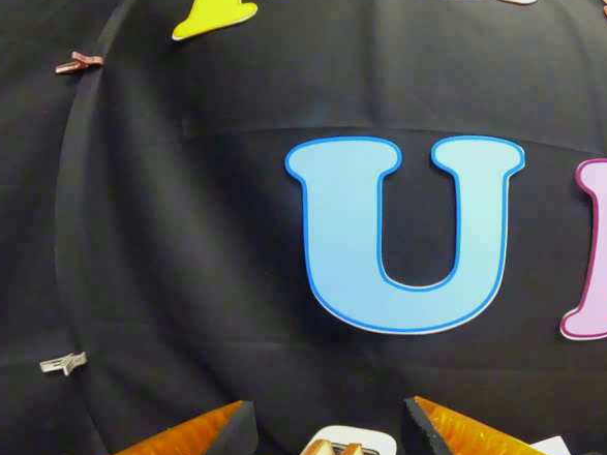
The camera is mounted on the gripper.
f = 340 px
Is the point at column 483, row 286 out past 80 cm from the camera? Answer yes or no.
No.
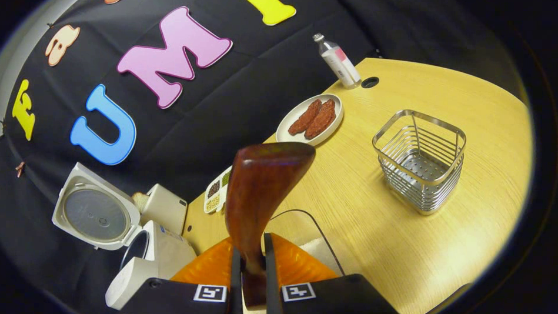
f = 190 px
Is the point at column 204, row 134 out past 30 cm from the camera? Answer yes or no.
Yes.
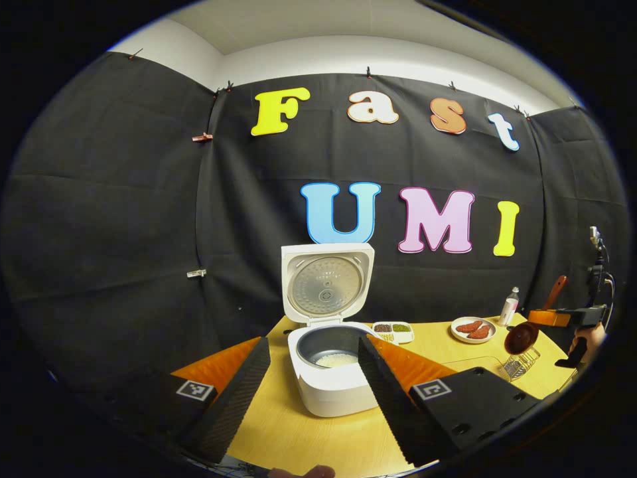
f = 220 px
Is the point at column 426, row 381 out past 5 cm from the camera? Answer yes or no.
Yes.
